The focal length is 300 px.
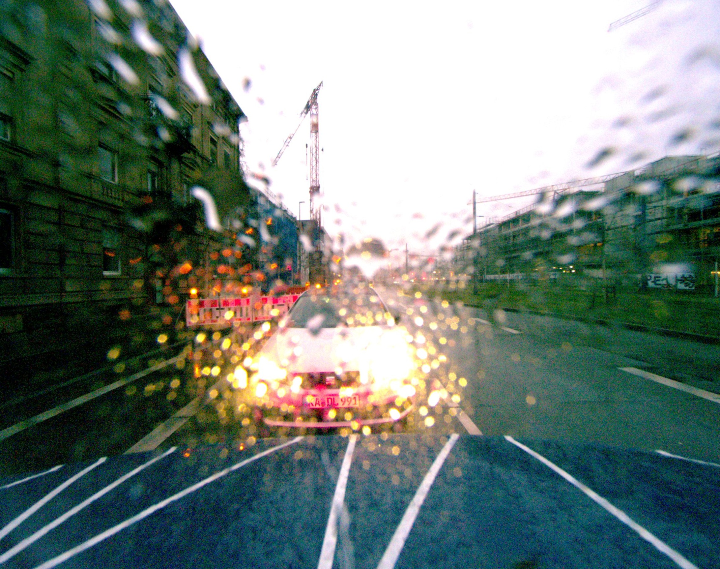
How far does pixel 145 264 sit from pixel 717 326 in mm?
21729

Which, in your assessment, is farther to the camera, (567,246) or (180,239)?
(567,246)

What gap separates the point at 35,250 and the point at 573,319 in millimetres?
16561

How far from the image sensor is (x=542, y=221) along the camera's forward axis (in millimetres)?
73879

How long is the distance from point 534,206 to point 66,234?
298 feet

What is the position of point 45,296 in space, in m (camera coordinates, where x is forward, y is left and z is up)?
(8.93, 9.54, -0.37)

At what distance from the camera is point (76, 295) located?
9.86 metres

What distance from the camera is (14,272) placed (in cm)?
828

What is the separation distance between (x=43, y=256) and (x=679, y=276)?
59988 mm

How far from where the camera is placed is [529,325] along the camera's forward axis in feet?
32.0

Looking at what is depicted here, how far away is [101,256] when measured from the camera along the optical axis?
1093 centimetres

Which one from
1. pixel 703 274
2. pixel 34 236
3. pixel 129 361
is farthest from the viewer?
pixel 703 274

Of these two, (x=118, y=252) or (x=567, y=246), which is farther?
(x=567, y=246)

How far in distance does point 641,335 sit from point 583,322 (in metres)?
1.80

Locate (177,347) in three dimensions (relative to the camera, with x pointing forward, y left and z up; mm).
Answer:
(7965, 4903, -1691)

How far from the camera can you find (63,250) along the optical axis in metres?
9.40

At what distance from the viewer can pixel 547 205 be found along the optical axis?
74.2 meters

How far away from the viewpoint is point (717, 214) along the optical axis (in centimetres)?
3944

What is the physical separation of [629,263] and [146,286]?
223 feet

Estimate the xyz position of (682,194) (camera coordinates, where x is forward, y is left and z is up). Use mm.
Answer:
(43621, -46052, 12775)

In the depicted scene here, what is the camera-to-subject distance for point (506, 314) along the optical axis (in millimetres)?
12562

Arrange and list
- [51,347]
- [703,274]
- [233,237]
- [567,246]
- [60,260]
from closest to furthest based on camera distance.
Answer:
[51,347]
[60,260]
[233,237]
[703,274]
[567,246]

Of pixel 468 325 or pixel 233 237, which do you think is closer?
pixel 468 325
